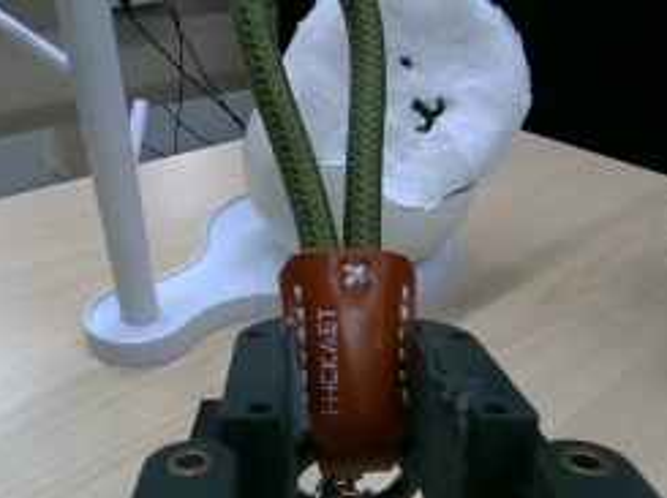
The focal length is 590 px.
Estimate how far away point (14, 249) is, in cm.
39.1
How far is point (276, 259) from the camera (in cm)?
35.9
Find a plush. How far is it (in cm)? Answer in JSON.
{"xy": [456, 55], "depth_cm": 31.3}
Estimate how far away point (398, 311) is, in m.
0.101
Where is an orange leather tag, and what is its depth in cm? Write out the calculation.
Position in the image: (347, 287)
Edge pixels: (348, 251), (348, 472)
Span in pixels = 472 − 251 = 221 px
Real span ≈ 3.6 cm
Depth = focal length × real span ÷ span in pixels = 590 × 3.6 ÷ 221 = 9.6 cm
